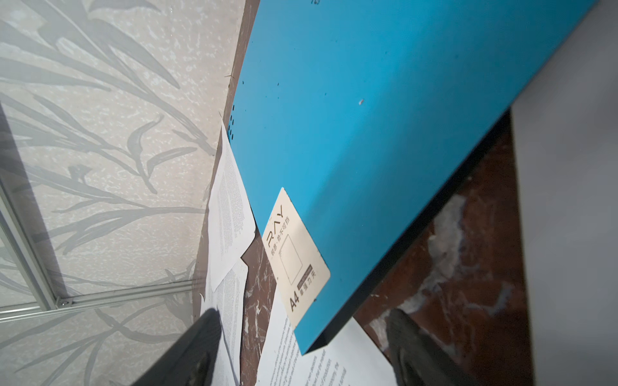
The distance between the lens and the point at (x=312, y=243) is 13.8 cm.
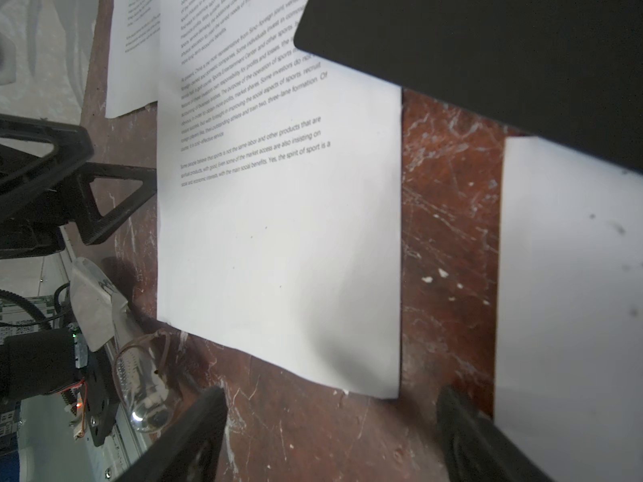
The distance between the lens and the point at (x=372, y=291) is 11.3 cm.
